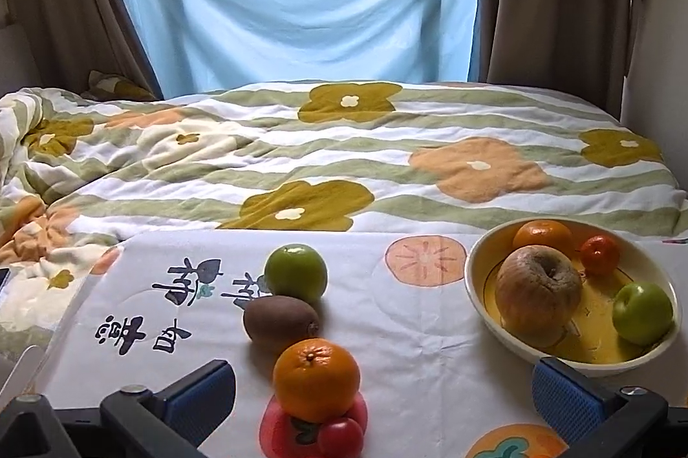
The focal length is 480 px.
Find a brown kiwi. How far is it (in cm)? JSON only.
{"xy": [280, 318], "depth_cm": 37.2}
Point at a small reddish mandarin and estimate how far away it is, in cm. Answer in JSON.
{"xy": [599, 255], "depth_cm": 43.0}
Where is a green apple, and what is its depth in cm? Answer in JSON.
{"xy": [643, 313], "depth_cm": 34.9}
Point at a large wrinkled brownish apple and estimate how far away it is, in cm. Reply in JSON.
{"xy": [536, 289], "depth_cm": 34.8}
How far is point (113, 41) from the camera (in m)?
1.456
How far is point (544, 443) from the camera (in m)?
0.313
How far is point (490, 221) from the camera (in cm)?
85.5
